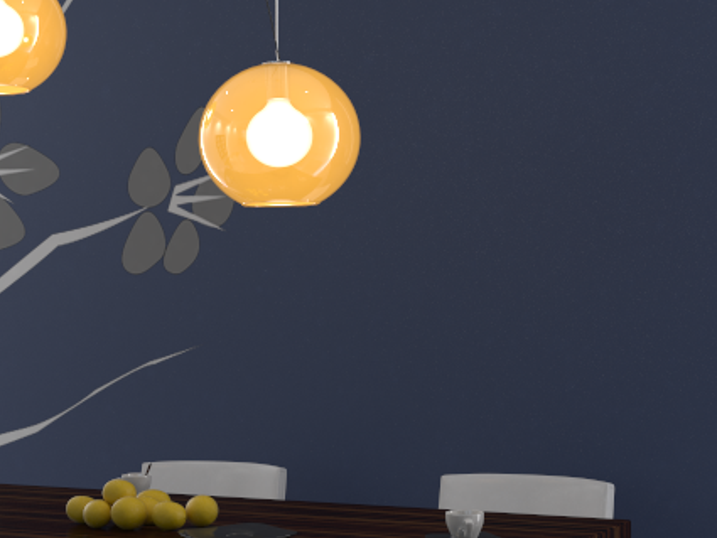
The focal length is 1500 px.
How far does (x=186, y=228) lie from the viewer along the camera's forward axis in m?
5.29

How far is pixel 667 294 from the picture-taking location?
449 cm

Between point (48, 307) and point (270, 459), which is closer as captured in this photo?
point (270, 459)

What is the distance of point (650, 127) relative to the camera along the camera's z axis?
452 cm

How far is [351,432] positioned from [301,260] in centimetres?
61

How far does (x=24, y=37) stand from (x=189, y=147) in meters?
1.70

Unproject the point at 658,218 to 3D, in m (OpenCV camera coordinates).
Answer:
(0.88, -0.14, 4.50)

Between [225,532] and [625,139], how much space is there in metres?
1.90

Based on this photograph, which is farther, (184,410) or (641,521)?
(184,410)

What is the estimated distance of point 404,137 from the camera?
489 centimetres

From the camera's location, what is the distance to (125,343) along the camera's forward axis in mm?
5407

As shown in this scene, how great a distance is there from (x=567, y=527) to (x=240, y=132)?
46.0 inches

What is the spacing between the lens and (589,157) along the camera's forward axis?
4.60 meters

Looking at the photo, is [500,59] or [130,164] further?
[130,164]

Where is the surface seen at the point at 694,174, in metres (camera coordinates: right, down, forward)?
(0.97, -0.27, 4.46)

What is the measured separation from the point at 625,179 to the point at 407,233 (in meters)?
0.73

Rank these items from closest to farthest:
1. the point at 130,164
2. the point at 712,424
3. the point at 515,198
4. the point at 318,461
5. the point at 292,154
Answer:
1. the point at 292,154
2. the point at 712,424
3. the point at 515,198
4. the point at 318,461
5. the point at 130,164

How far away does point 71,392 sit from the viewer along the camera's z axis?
552cm

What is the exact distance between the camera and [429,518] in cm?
359

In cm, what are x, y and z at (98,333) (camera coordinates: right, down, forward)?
(-96, 23, 546)

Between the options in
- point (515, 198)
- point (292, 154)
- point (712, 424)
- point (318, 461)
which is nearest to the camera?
point (292, 154)

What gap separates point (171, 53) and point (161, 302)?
88 centimetres

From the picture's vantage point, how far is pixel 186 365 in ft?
17.3
